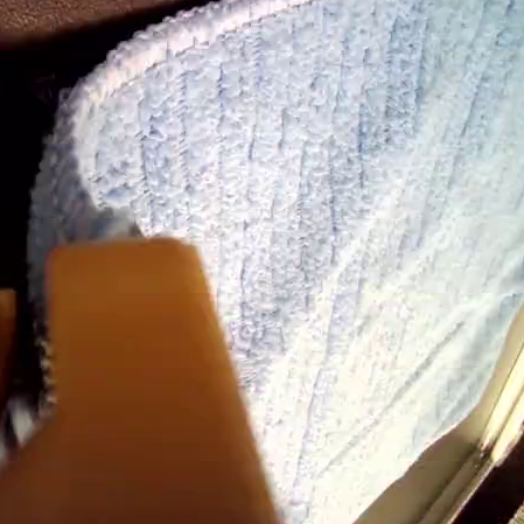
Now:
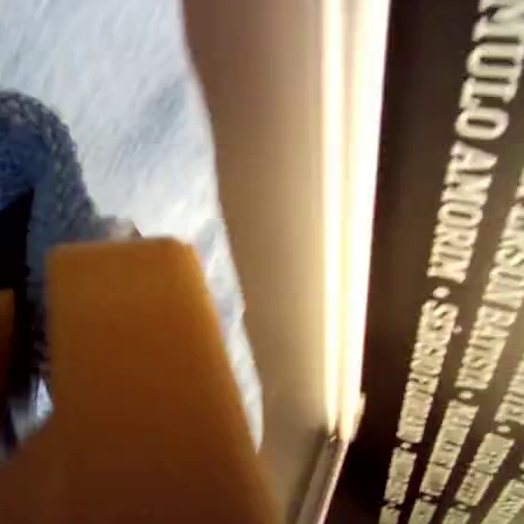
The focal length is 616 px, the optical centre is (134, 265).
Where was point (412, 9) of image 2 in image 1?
out of view
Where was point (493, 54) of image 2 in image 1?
out of view
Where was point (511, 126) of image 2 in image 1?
out of view
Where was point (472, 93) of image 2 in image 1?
out of view
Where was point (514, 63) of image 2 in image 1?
out of view
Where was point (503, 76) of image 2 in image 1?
out of view
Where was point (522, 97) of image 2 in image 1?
out of view
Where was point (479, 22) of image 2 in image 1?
out of view
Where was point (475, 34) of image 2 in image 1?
out of view
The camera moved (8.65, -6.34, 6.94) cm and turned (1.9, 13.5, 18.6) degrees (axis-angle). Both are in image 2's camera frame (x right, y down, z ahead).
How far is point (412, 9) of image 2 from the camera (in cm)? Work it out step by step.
Same point in image 1: out of view, so can't triangulate
Depth by eye ~ 34.7 cm
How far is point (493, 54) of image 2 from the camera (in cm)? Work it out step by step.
Same point in image 1: out of view, so can't triangulate
Depth by eye ~ 34.6 cm
